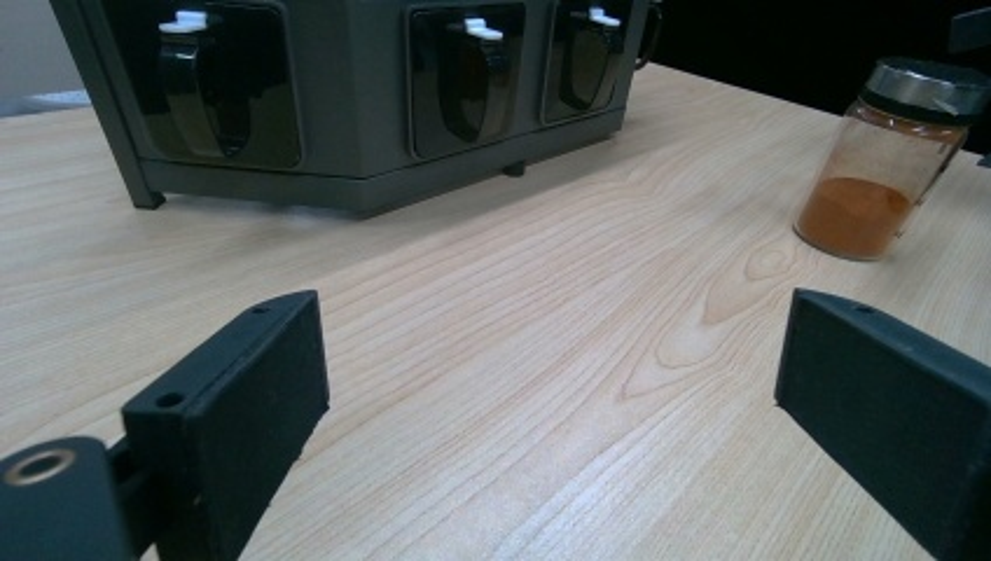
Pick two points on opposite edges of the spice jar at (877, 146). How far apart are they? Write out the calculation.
Actual size ~ 5.6 cm
Edges: (843, 125), (933, 182)
Apparent size = sqrt((933 - 843)**2 + (182 - 125)**2) = 107 px
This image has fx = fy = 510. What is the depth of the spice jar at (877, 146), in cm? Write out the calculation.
Distance from the camera = focal length * actual size / apparent size = 510 * 5.6 / 107 = 26.7 cm
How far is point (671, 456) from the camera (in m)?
0.191
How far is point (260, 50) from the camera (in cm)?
24.7
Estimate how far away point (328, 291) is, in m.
0.258
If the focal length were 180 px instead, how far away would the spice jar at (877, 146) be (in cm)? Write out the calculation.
Distance from the camera = focal length * actual size / apparent size = 180 * 5.6 / 107 = 9.4 cm
